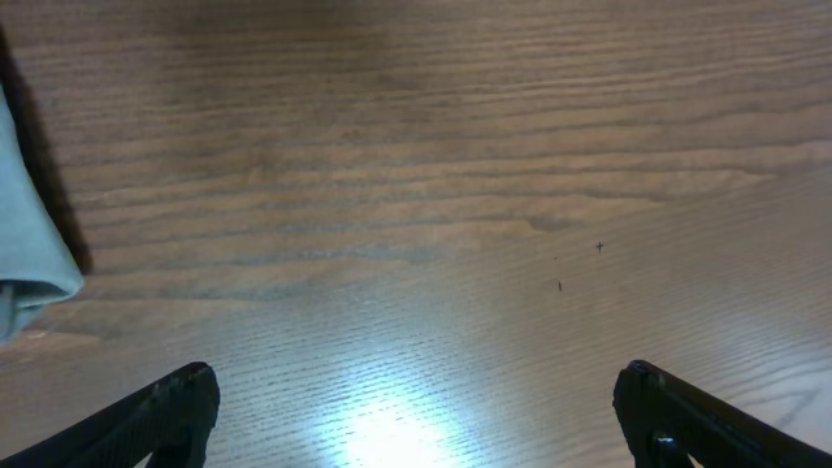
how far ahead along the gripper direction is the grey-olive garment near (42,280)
8.4 centimeters
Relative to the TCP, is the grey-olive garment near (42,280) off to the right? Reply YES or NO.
NO
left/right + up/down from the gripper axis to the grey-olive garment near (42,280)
16.4 centimeters to the left, 2.6 centimeters down
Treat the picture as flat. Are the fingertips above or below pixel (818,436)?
above
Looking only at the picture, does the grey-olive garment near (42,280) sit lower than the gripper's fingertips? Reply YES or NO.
NO
